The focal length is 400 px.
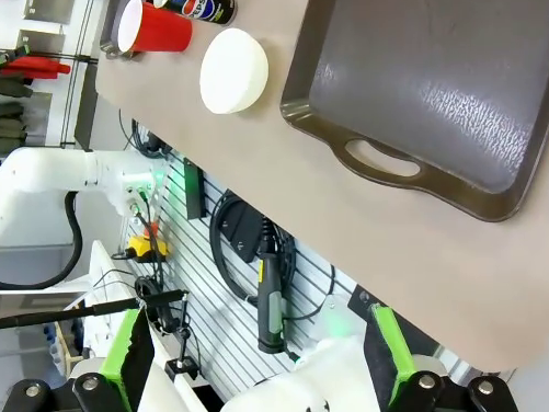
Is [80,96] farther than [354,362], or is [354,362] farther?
[80,96]

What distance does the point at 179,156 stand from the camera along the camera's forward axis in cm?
96.3

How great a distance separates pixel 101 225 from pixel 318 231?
375.2 cm

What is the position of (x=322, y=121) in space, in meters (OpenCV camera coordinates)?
(0.054, -0.094, 0.431)

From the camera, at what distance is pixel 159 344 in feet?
3.133

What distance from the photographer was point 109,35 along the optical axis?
37.40 inches

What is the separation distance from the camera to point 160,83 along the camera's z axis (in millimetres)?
731

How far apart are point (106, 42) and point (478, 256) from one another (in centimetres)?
102.6

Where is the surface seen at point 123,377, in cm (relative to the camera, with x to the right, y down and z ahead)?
(-4.2, 4.8, 9.8)

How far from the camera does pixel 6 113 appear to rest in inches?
145.37

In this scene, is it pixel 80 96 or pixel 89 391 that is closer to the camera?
pixel 89 391

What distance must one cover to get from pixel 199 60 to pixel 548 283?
587 mm

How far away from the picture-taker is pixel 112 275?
1120 mm

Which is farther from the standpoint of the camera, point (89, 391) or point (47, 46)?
point (47, 46)

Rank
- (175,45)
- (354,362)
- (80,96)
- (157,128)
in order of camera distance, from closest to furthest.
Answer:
(354,362) → (175,45) → (157,128) → (80,96)

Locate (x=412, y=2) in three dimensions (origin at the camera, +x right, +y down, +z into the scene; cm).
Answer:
(13.8, -19.8, 33.9)

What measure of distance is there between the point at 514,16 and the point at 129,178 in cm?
94.9

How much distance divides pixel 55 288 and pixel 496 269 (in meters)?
1.024

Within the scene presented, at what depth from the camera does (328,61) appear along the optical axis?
1.389 feet

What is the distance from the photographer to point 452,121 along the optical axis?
1.060 feet

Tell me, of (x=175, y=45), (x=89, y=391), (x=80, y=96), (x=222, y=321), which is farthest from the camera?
(x=80, y=96)

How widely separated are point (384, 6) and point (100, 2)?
15.467ft

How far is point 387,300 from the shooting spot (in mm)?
381
